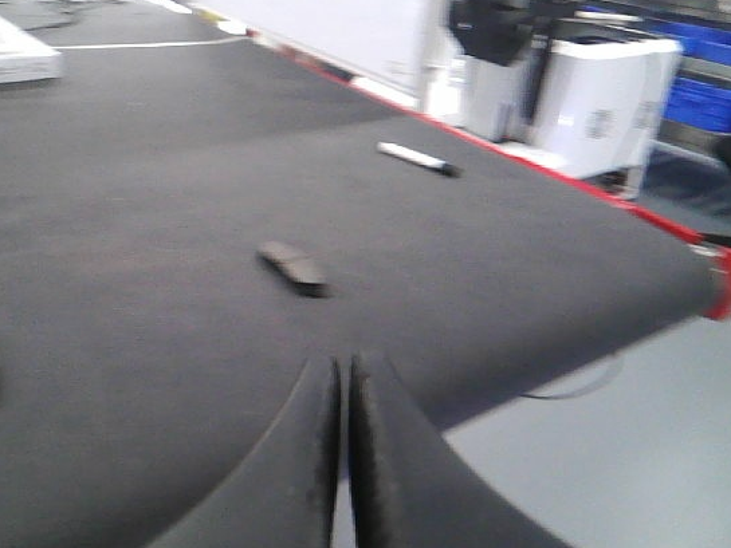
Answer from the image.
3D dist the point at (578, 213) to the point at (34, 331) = 66.5 cm.
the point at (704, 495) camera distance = 148.9 cm.
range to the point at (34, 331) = 56.1 cm.
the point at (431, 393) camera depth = 57.0 cm.
